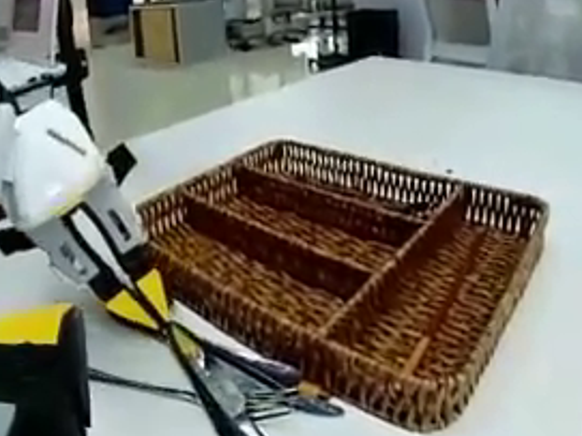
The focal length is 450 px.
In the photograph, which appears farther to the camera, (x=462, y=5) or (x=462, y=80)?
(x=462, y=5)

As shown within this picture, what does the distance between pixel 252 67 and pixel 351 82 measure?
4.033 metres

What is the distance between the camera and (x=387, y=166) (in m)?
0.502

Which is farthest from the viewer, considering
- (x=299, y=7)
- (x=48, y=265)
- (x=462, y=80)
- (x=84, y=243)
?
(x=299, y=7)

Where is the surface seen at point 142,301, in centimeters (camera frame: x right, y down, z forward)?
(-11.5, 6.9, 33.8)

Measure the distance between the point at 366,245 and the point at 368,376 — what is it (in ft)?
0.627

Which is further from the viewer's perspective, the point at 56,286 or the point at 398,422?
the point at 56,286

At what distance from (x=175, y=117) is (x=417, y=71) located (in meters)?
2.753

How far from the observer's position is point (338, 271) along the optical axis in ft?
1.228

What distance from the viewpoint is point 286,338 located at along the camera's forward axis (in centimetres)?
31.2

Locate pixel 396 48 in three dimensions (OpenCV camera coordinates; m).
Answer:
(1.123, -1.792, 4.491)

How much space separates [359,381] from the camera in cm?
28.2

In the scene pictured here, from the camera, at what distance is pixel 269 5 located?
533.0 cm

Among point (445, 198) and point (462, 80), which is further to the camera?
point (462, 80)

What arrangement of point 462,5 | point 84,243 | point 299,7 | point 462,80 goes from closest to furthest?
point 84,243, point 462,80, point 462,5, point 299,7

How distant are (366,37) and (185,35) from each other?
213.0cm

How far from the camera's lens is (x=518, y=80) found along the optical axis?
36.94 inches

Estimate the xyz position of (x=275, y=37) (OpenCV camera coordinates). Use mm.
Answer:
(-215, -2306, 5502)

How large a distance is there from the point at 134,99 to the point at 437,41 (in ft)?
9.550

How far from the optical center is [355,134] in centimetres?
72.5

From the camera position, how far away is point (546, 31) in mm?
1038

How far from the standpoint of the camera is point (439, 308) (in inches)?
14.25

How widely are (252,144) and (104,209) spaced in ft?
1.399
